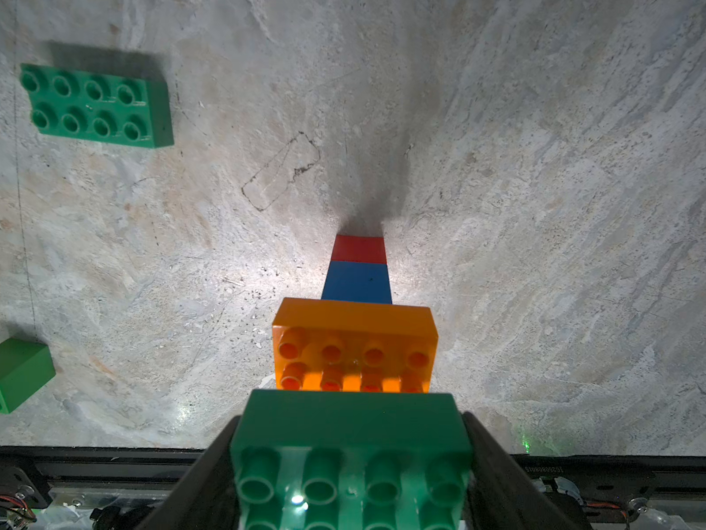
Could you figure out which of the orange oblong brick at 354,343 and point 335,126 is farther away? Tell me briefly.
Point 335,126, it's more distant.
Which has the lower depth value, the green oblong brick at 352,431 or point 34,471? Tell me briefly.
The green oblong brick at 352,431 is nearer.
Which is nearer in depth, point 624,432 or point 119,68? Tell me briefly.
point 119,68
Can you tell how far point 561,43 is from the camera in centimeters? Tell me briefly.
Maybe 15.5 cm.
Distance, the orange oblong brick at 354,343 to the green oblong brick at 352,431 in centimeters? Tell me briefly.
Straight line: 3.8 cm.
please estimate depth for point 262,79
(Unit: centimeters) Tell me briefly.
About 16.4 cm from the camera.
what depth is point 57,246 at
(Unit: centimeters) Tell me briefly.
I'd say 20.7 cm.
